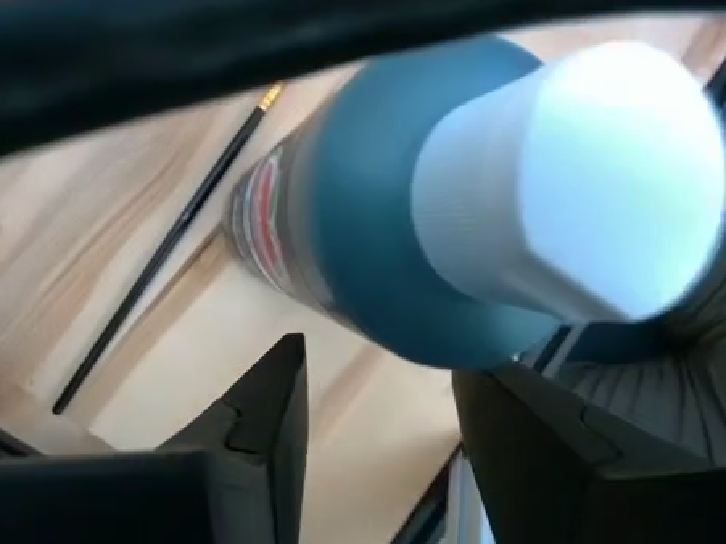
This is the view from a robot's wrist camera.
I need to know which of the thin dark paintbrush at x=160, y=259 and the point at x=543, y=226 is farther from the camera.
That's the thin dark paintbrush at x=160, y=259.
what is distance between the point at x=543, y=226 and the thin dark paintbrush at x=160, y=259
It comes to 6.7 inches.
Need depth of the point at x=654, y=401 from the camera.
About 21.0 inches from the camera.
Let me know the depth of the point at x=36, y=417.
That's 7.2 inches.
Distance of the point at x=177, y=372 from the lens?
I'd say 7.8 inches.
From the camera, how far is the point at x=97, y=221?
It's about 7.2 inches away.
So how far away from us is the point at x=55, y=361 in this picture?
Its depth is about 7.2 inches.
